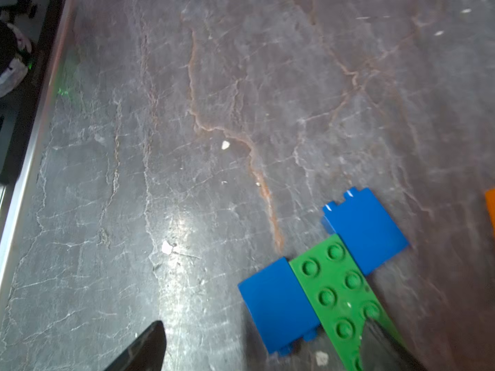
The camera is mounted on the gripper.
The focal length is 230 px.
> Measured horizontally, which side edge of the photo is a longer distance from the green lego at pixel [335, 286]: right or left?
left
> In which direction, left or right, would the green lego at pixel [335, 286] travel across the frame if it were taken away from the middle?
right
